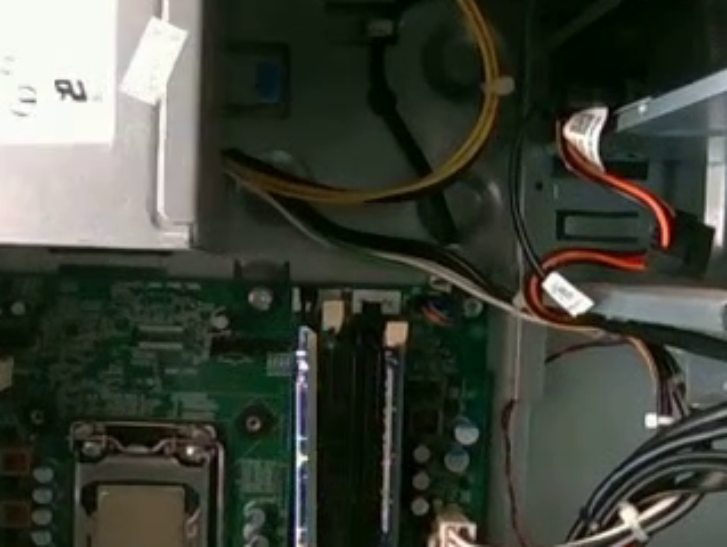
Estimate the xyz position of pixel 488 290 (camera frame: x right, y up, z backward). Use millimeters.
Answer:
(41, -6, -309)

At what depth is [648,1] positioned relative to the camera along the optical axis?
0.805 feet

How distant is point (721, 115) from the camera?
23.3cm

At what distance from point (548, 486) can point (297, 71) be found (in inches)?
6.89

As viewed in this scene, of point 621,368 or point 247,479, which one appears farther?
point 621,368

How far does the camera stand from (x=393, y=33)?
1.058 feet

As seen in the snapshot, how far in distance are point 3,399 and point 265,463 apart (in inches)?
3.69

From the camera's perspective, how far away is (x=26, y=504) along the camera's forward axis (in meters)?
0.29

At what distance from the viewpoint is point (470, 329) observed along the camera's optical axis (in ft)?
1.05

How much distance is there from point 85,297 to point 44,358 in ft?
0.08

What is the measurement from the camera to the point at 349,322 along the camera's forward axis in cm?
30.3

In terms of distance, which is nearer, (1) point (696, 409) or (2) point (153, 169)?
(2) point (153, 169)

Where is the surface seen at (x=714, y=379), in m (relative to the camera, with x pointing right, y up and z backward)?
(0.102, -0.031, -0.278)

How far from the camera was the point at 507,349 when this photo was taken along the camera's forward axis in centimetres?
32.9

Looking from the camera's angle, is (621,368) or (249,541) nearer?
(249,541)

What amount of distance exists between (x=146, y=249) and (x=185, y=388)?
5.63 inches

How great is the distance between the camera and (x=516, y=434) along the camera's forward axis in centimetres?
33.2
